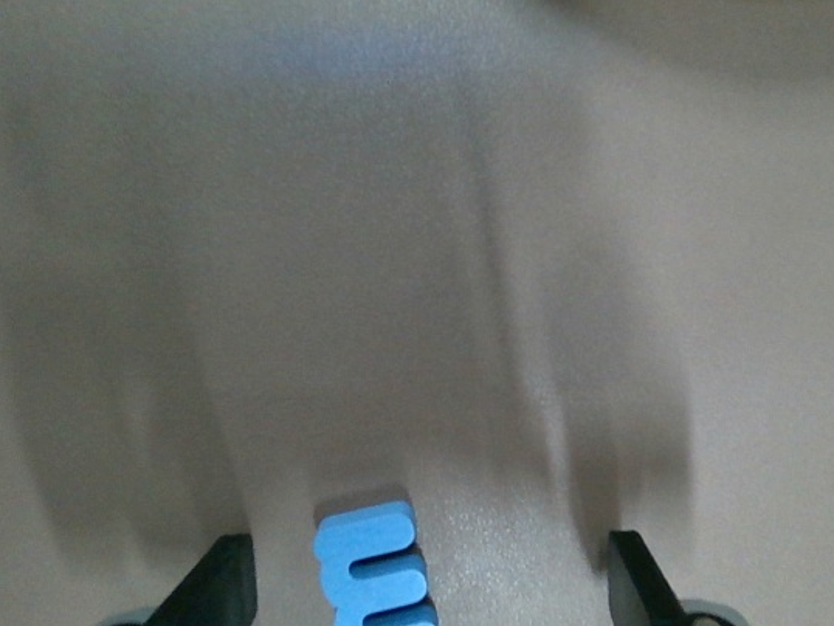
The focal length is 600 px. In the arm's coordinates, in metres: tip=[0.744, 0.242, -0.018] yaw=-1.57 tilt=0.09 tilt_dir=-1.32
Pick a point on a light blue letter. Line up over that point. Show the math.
Light blue letter: pixel (377, 584)
Spot straight below the gripper: (433, 541)
Offset right in the image ≈ -0.014 m
Offset up in the image ≈ 0.001 m
Image right, in the arm's axes = (cos(yaw), sin(yaw)) = (cos(-1.57), sin(-1.57)) = (0.001, -1.000)
Image up, in the arm's axes = (-sin(yaw), cos(yaw)) = (1.000, 0.001)
Move = offset right × image right + offset up × image up = -0.014 × (0.001, -1.000) + 0.001 × (1.000, 0.001) = (0.001, 0.014) m
New position = tip + move = (0.744, 0.242) + (0.001, 0.014) = (0.745, 0.256) m
Distance to move = √(0.001² + 0.014²) = 0.014 m
Lined up before the move (within 0.02 m)? 0.014 < 0.02, so yes
